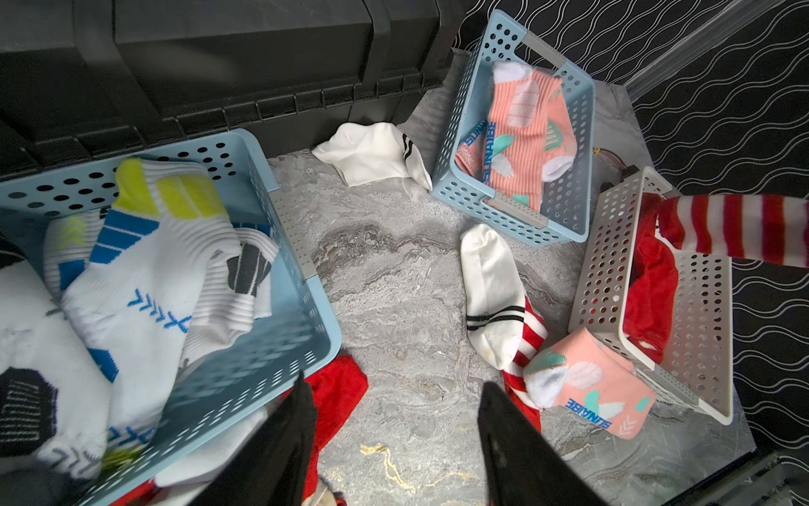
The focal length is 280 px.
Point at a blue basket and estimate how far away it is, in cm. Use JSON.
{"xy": [242, 375], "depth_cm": 27.1}
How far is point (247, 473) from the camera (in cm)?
6.0
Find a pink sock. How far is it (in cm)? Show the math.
Pixel: (526, 88)
Endpoints: (487, 129), (545, 139)
Size in pixels = √((545 − 487)² + (139 − 129)²) = 59 px
True size ≈ 8.2 cm
Distance from the camera = focal length × true size ÷ size in pixels = 280 × 8.2 ÷ 59 = 38.9 cm
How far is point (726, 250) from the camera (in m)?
0.359
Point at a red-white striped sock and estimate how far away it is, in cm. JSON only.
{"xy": [535, 332], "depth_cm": 35.5}
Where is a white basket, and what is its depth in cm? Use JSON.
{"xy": [709, 348], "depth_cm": 42.2}
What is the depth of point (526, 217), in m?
0.345
